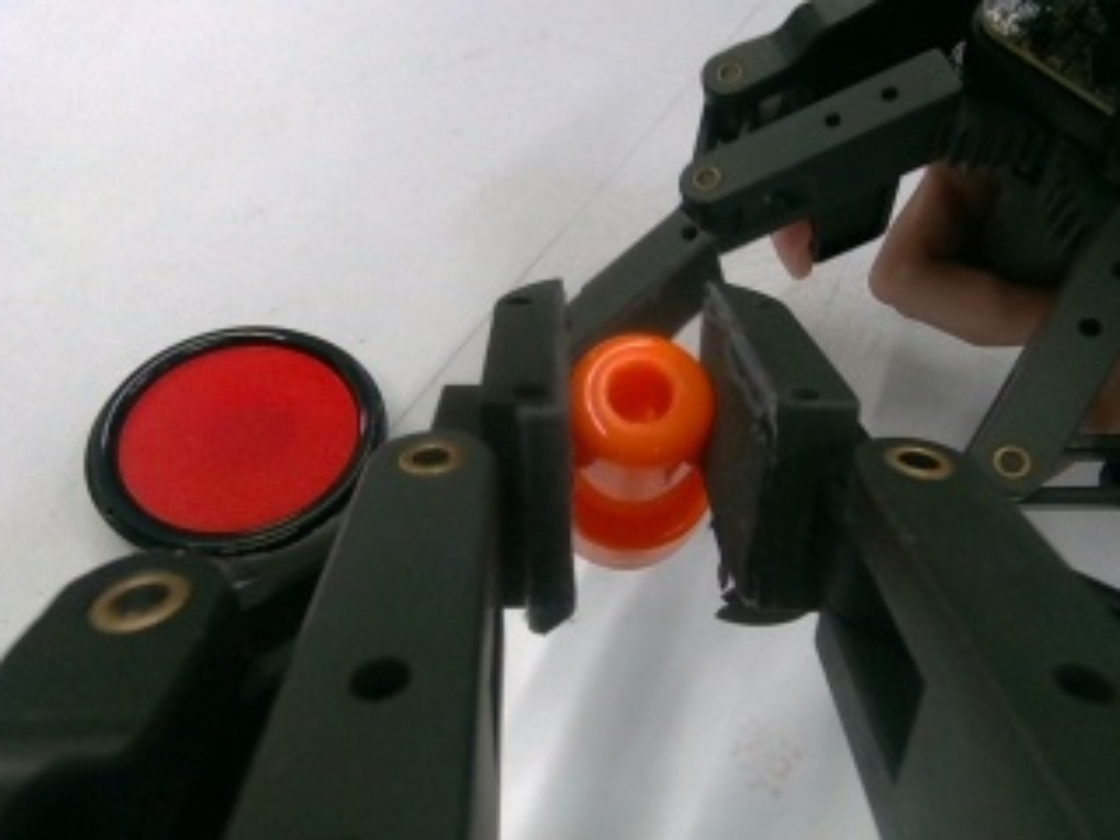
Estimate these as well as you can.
width across the red disc (cm):
5.4
camera range to the glossy orange plastic knob (cm):
10.6
